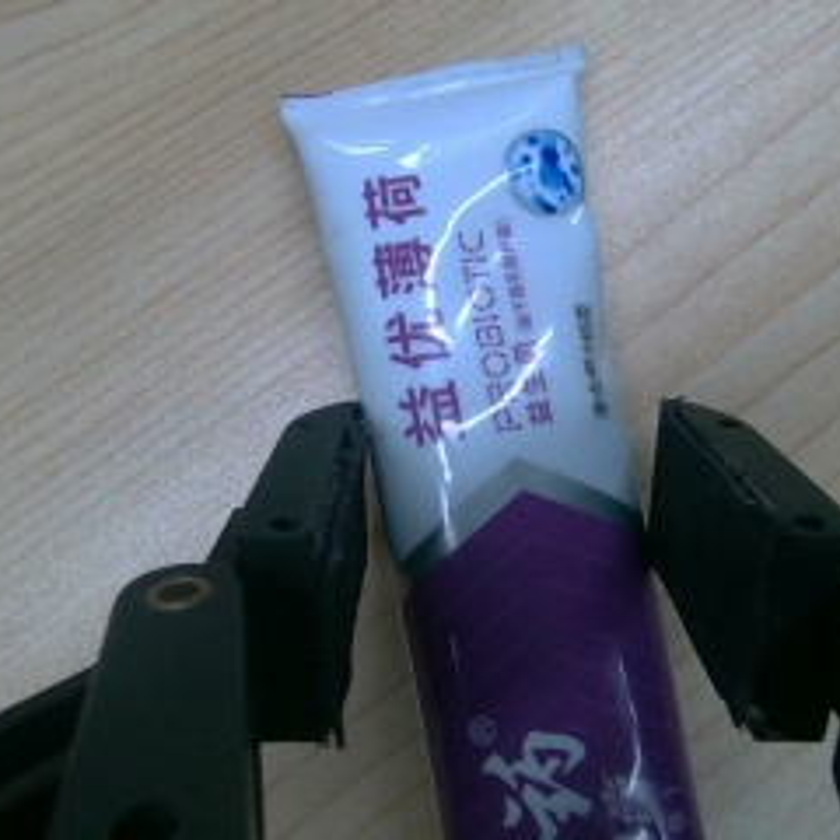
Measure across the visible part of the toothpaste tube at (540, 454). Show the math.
Real span ≈ 3.1 cm
Edges: (379, 478), (628, 441)
Span in the image = √((628 − 379)² + (478 − 441)²) = 252 px
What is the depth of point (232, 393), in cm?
11.8
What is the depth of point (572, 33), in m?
0.12
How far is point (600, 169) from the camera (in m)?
0.12
